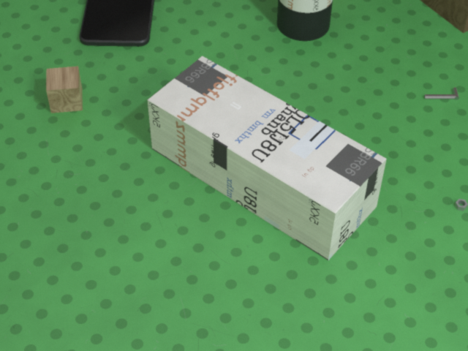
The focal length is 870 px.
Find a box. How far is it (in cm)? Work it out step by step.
Position in the image: (266, 155)
Opposite edges: (163, 87), (367, 216)
Size in pixels = sqrt((367 - 163)^2 + (216 - 87)^2) = 241 px
True size ≈ 22.4 cm
Depth = focal length * true size / size in pixels = 870 * 22.4 / 241 = 80.9 cm
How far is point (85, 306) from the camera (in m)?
0.745
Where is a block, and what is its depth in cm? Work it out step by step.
Position in the image: (64, 89)
Opposite edges: (62, 67), (66, 111)
Size in pixels = sqrt((66 - 62)^2 + (111 - 67)^2) = 44 px
True size ≈ 4.4 cm
Depth = focal length * true size / size in pixels = 870 * 4.4 / 44 = 87.0 cm
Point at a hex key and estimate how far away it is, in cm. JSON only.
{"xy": [444, 96], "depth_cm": 90.7}
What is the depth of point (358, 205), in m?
0.767
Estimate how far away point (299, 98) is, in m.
0.910
